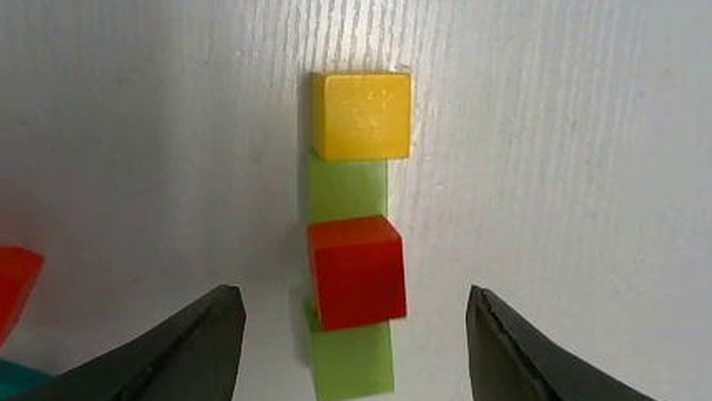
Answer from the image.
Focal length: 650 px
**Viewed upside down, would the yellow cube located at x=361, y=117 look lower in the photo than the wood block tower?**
yes

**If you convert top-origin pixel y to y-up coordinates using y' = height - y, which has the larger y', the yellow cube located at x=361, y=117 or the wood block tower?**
the yellow cube

